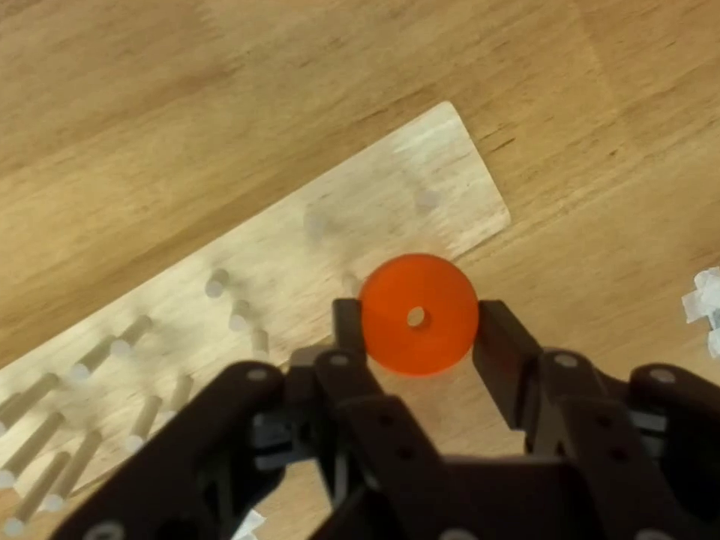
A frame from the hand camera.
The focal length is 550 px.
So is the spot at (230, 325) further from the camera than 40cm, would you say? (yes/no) no
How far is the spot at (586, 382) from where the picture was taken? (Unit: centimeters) about 12.1cm
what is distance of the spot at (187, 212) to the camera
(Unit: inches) about 8.1in
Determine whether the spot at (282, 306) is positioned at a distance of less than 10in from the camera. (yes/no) yes
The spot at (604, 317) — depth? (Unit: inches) about 9.7in
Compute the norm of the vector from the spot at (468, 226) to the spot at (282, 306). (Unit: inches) about 3.1in
